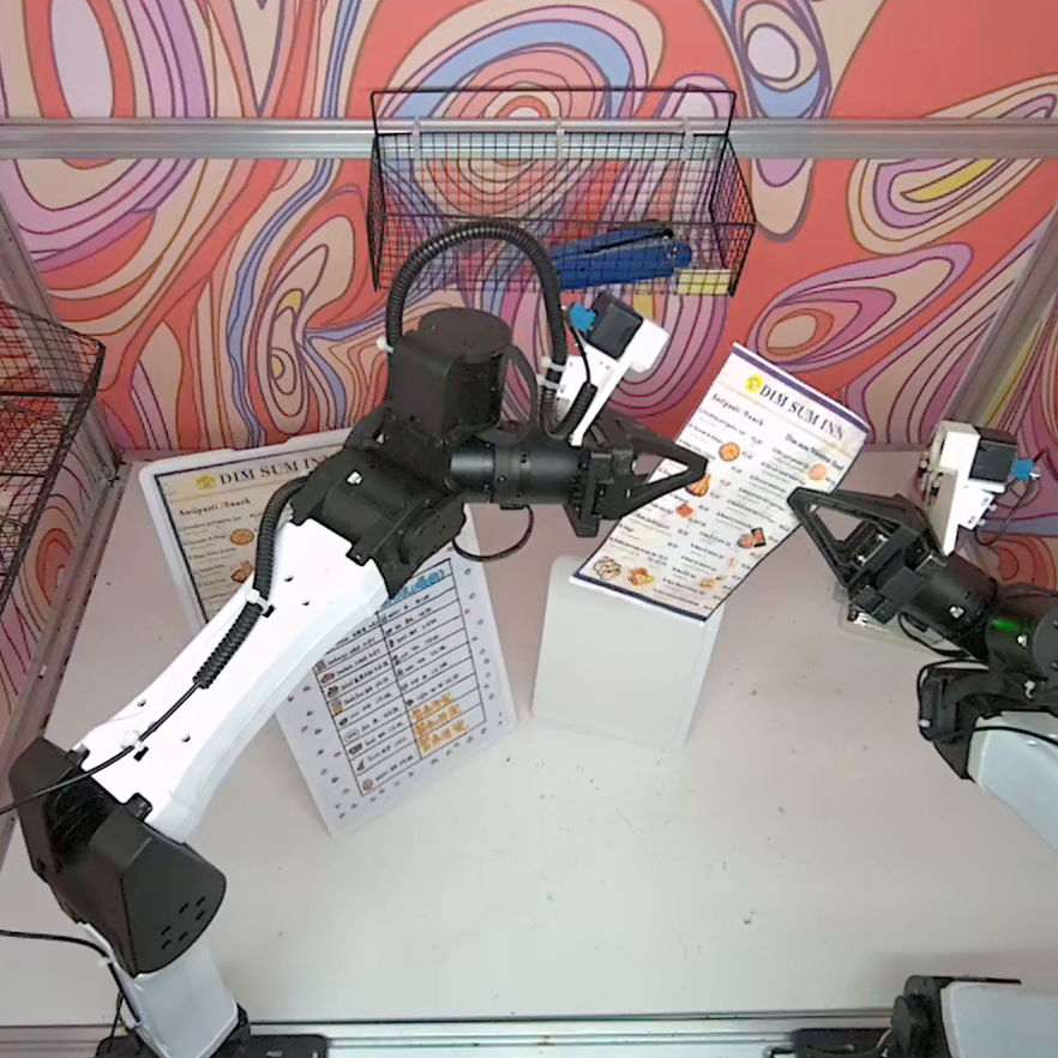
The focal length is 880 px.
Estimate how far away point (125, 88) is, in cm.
89.1
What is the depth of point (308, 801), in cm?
84.5
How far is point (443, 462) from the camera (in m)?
0.532
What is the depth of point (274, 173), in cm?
96.0
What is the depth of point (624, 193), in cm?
98.0
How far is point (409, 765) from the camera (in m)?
0.897
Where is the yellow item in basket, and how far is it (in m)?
(693, 280), 0.855 m
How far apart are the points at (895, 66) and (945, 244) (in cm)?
22.8
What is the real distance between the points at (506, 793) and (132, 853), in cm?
55.5
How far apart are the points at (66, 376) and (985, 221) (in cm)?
102.3
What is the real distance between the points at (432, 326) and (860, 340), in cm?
80.7
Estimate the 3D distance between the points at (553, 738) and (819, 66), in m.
0.742
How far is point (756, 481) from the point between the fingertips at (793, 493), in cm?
4.0
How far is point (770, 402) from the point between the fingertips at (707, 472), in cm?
6.6
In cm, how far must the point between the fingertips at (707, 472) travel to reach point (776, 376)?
8.1
